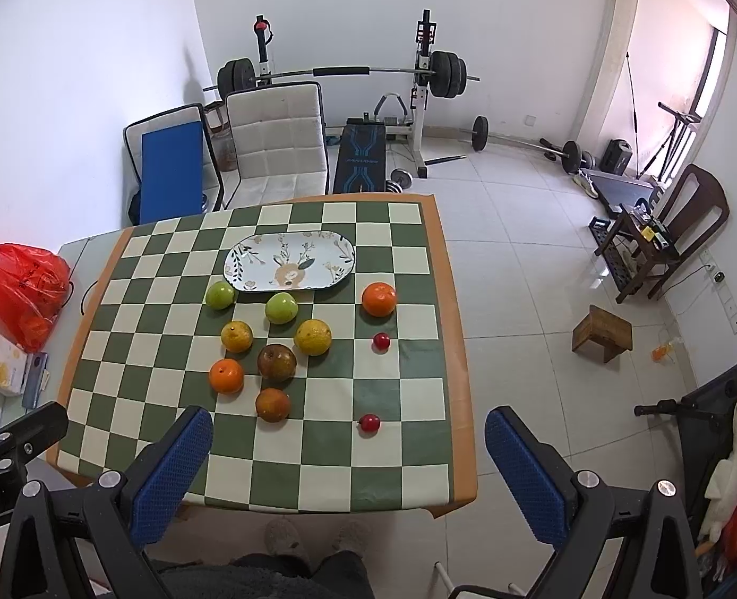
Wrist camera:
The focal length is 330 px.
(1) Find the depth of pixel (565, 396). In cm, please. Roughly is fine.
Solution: 123
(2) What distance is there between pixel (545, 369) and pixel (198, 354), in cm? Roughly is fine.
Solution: 136
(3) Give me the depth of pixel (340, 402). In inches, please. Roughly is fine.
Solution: 20
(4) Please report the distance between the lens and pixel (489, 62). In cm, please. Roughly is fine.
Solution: 181
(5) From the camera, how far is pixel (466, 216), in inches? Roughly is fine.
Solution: 72
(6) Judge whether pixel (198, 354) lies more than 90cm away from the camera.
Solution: No
